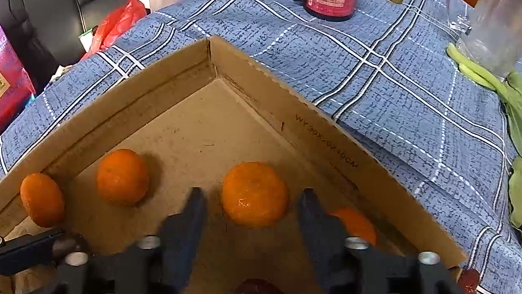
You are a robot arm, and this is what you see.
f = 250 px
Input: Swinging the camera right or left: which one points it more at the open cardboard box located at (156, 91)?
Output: left
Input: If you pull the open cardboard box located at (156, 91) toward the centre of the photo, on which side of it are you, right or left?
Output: right
